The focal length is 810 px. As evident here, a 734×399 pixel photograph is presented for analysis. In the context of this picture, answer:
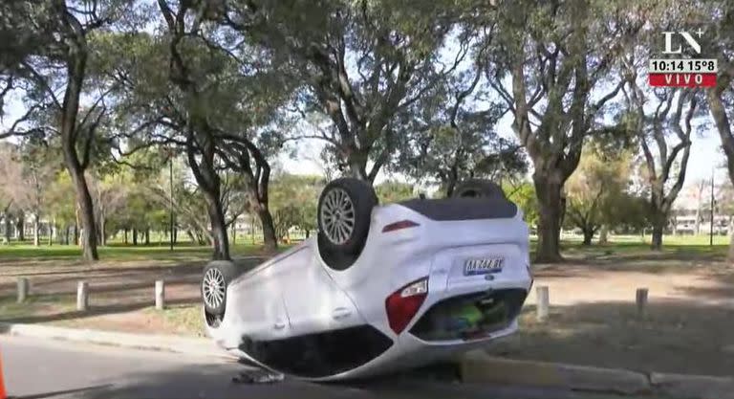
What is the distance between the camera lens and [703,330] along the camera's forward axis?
1027 cm

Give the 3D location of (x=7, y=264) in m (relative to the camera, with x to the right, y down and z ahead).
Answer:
(-12.86, 2.32, 28.77)

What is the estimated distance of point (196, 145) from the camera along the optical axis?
31.1 metres

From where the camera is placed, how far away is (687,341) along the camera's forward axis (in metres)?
9.48

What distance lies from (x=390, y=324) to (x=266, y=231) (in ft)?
91.4

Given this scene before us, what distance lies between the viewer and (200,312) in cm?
1260

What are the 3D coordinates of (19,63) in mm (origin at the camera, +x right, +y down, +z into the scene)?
(-8765, -3424, 20312)

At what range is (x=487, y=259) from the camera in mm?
6945

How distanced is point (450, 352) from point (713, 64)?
8407 mm

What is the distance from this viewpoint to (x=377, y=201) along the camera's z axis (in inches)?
277

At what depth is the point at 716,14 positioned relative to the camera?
12.8 m

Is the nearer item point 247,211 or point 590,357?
point 590,357

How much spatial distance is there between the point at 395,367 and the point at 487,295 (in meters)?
1.10

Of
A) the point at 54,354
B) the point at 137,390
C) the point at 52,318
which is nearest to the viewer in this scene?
the point at 137,390

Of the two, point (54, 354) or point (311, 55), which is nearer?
point (54, 354)

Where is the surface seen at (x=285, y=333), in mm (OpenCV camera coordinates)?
(-785, 1285, 7734)

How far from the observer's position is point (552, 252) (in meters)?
26.8

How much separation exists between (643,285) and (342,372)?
11305mm

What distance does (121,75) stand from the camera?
28812mm

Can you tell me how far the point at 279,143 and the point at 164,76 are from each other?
294 inches

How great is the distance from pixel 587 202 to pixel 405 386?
53408mm

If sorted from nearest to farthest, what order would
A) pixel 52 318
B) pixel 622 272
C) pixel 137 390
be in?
1. pixel 137 390
2. pixel 52 318
3. pixel 622 272

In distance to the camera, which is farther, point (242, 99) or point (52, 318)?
point (242, 99)
